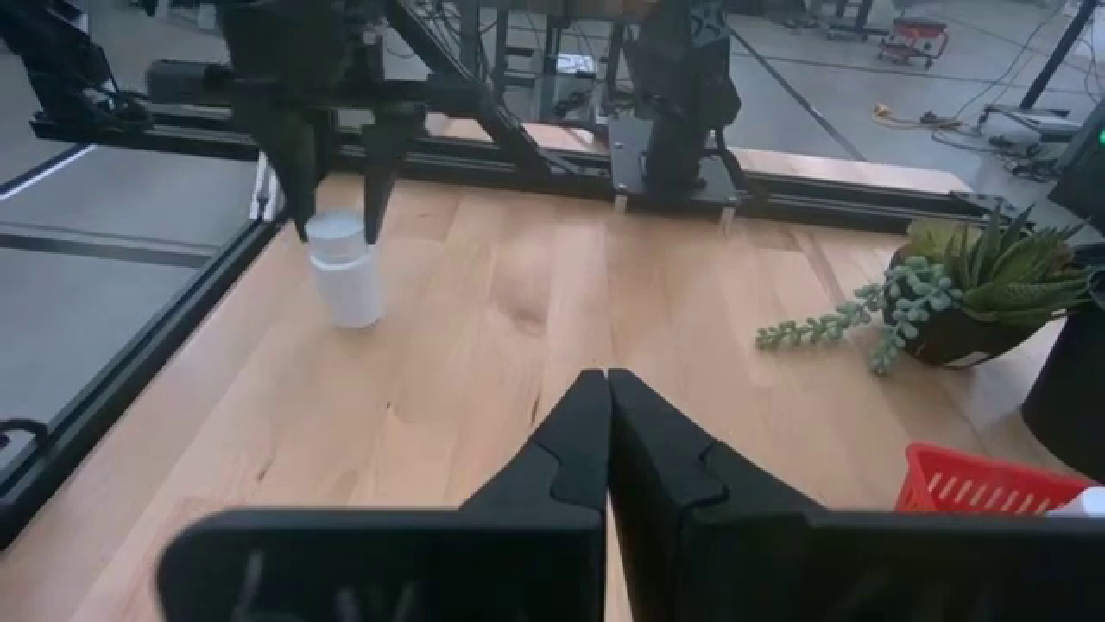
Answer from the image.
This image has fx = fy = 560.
Query: For a two-finger grasp, how wide is the bottle cap at <335, 227>? Measure in m.
Result: That'd be about 0.032 m.
Query: distance from camera to the bottle cap at <335, 227>? Measure in m.
Result: That's 0.331 m.
